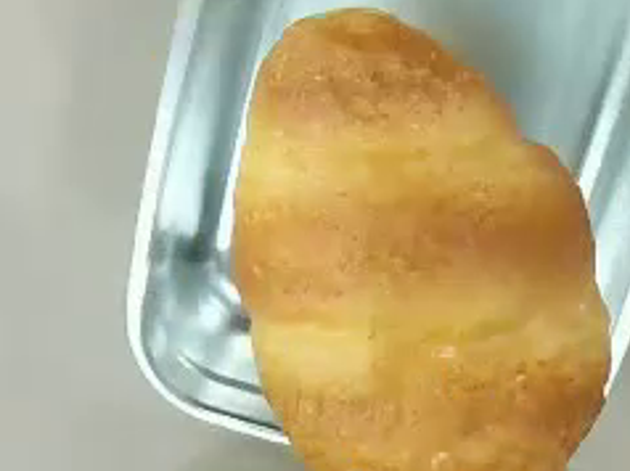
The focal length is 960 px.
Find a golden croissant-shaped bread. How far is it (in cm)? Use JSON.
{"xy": [416, 321], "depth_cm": 10.2}
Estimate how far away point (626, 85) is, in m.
0.272
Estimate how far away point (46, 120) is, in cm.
28.3
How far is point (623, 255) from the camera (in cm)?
24.4
